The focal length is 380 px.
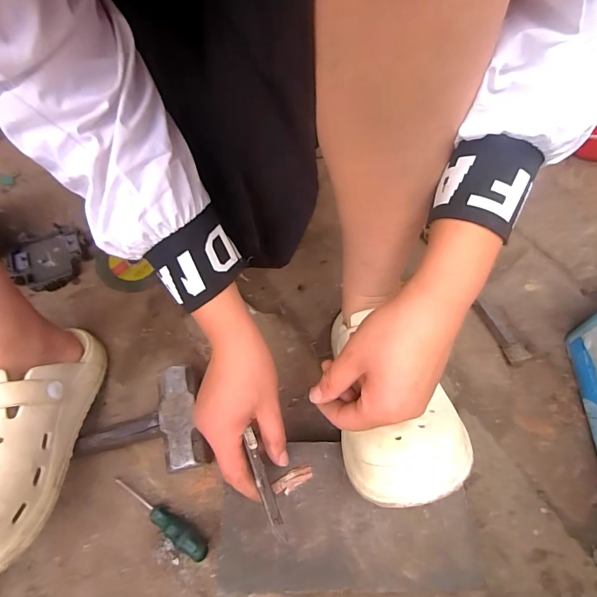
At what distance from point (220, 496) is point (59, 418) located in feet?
0.58

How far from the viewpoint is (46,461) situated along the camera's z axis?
1.116 ft

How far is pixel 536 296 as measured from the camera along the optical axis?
0.52 m

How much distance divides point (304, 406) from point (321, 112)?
0.32m

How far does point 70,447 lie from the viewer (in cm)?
37.2

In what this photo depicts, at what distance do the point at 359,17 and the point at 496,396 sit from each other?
428 mm

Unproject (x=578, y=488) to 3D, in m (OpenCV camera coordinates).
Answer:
(0.299, 0.202, 0.411)

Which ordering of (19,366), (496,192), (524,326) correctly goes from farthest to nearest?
(524,326) → (19,366) → (496,192)

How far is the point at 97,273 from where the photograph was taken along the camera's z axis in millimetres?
526

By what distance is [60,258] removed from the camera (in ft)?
1.75

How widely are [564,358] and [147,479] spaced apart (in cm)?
50.6

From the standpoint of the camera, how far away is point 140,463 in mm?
415

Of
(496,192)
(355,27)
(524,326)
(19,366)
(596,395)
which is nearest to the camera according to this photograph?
(355,27)

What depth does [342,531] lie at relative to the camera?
0.34 m

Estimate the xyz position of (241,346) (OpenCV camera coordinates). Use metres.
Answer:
(-0.048, 0.041, 0.326)

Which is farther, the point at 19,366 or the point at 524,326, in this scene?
the point at 524,326

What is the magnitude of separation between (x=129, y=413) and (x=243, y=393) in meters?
0.19

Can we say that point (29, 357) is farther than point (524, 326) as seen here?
No

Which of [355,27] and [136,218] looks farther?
[136,218]

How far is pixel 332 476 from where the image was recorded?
1.180ft

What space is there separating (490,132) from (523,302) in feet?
1.15

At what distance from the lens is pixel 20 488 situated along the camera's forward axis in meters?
0.31

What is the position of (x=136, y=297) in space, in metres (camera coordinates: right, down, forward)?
(-0.219, -0.002, 0.518)
